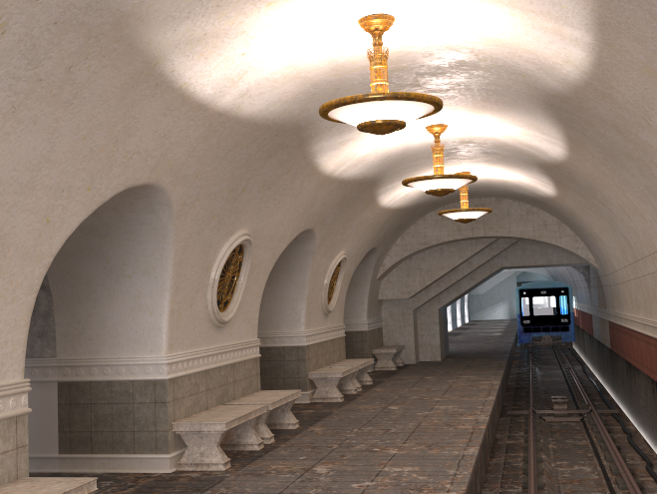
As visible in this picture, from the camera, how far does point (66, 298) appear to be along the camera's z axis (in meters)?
9.66

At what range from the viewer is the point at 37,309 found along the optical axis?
9748 mm

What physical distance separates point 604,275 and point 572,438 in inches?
168

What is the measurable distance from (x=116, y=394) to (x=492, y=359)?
1531 centimetres

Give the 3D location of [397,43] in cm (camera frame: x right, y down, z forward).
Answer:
(62, -183, 794)

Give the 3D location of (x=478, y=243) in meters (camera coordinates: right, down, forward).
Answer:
(3.72, -0.10, 22.06)

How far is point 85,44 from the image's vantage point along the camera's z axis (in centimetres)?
566

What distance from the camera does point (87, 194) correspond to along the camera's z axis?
23.1 ft

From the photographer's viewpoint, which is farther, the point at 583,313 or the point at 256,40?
the point at 583,313

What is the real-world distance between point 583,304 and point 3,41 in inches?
1091

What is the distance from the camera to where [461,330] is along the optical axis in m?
42.5

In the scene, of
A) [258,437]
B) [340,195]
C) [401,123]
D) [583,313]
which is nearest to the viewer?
[401,123]

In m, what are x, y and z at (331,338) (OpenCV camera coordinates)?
(0.06, 1.77, 17.14)

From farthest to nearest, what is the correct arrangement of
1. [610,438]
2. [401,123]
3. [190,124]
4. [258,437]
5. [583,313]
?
1. [583,313]
2. [610,438]
3. [258,437]
4. [190,124]
5. [401,123]

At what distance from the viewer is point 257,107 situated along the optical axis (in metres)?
8.49

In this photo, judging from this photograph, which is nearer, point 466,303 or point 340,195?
point 340,195

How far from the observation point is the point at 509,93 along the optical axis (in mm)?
9437

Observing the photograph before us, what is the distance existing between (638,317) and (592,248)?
4.67 m

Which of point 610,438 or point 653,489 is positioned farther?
point 610,438

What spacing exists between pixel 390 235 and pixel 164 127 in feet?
43.1

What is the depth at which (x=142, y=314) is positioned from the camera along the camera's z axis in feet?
31.1

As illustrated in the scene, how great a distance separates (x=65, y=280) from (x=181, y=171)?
2.19m

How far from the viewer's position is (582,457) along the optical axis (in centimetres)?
1538
